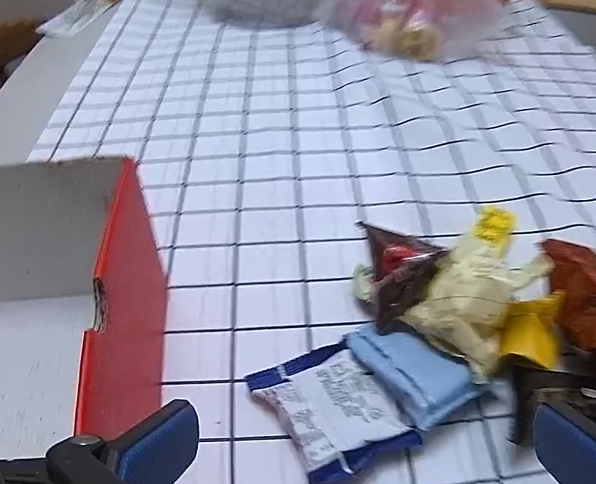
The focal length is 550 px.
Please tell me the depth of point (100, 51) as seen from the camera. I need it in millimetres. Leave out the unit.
650

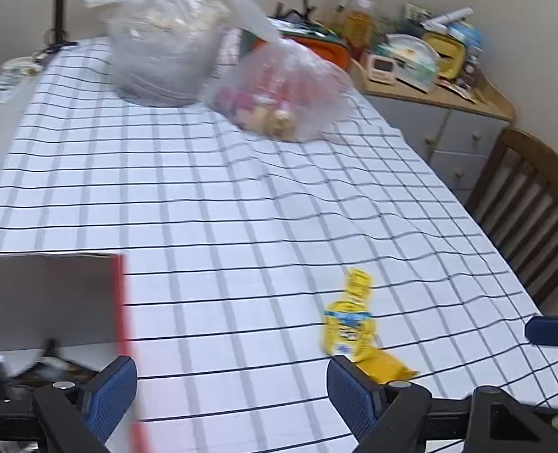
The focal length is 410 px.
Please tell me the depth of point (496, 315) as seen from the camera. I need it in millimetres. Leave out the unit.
446

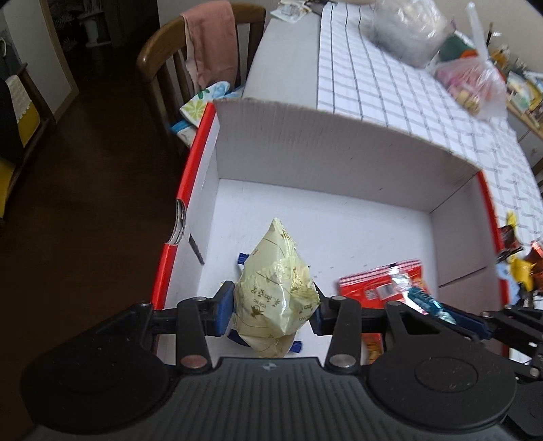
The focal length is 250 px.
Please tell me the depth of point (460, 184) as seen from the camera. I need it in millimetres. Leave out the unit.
223

